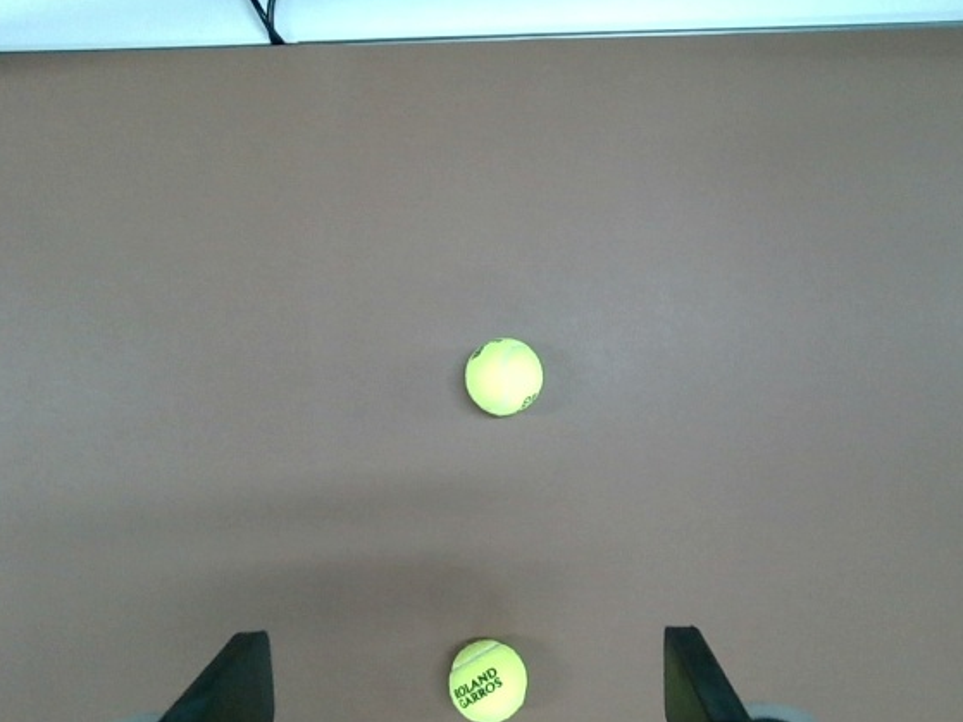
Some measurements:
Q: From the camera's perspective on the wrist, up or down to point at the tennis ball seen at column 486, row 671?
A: Down
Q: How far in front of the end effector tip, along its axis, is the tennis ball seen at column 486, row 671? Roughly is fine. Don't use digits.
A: Three hundred sixty-nine millimetres
